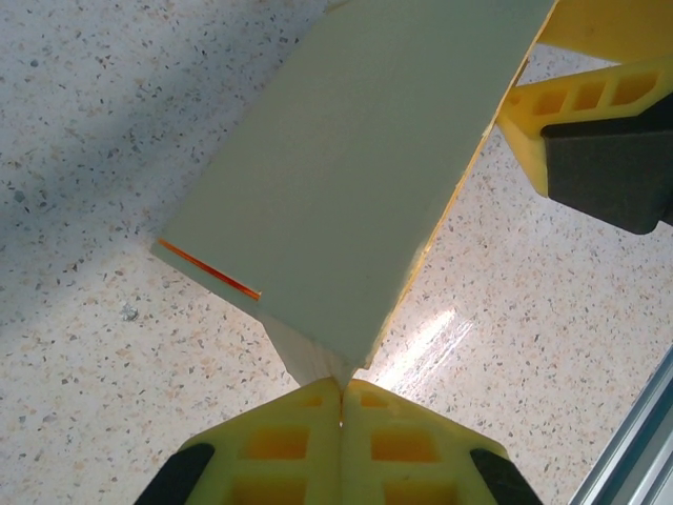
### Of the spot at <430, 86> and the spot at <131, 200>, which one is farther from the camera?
The spot at <131, 200>.

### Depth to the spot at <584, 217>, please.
0.291 m.

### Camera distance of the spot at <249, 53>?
0.222 m.

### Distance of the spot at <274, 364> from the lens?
0.217 m.

